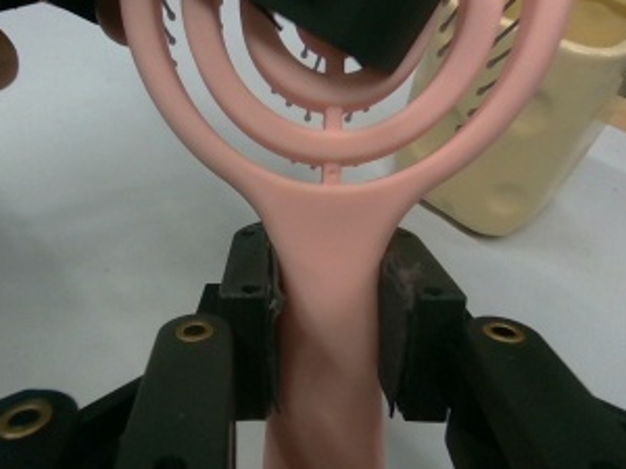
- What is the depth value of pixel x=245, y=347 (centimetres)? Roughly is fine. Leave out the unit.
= 7
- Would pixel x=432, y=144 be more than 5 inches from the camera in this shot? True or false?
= True
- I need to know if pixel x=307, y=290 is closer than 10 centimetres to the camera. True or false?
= True
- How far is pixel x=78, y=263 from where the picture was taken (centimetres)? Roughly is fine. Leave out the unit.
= 23
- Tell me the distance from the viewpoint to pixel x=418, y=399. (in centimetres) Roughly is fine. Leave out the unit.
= 8
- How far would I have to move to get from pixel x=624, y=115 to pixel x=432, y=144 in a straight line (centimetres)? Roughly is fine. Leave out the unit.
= 26
